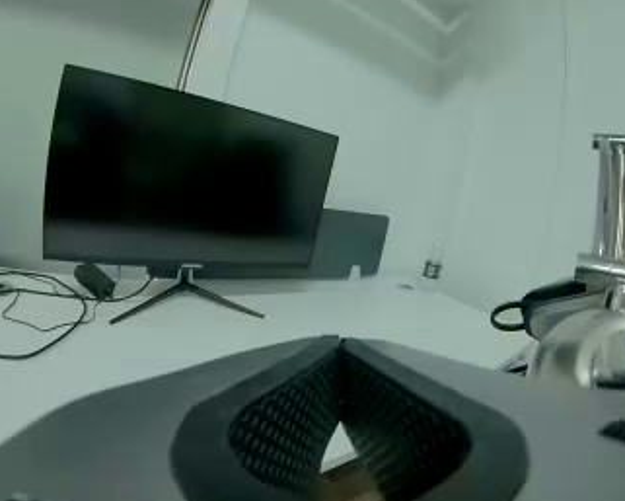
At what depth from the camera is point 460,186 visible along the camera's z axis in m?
1.062

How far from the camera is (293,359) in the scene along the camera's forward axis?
0.094 metres

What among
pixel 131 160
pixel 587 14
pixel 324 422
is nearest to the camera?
pixel 324 422

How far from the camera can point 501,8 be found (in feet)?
2.671

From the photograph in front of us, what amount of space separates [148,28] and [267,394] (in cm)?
106.0

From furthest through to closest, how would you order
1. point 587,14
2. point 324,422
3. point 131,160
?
point 587,14 → point 131,160 → point 324,422

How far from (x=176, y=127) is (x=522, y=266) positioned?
3.594 feet

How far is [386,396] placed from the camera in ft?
0.280

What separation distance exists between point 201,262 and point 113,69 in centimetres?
65.8

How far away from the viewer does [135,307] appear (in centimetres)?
57.8

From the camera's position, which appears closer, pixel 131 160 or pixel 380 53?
pixel 131 160

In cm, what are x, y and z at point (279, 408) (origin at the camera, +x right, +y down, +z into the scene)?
(-1.0, 4.4, 8.0)

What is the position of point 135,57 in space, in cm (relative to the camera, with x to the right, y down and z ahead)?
(-55.5, -55.9, 70.8)

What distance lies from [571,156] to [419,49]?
71.6 cm

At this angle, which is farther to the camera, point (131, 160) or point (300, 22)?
point (300, 22)

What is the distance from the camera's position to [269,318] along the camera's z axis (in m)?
0.689

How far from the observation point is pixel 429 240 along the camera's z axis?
46.36 inches

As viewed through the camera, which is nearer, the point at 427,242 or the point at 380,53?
the point at 380,53

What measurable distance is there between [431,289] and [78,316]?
1037 millimetres

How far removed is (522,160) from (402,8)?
0.753 m

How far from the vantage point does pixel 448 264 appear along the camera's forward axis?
1.122 meters

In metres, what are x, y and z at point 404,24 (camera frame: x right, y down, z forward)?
(0.346, -0.869, 0.895)

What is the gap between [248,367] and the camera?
0.089 meters
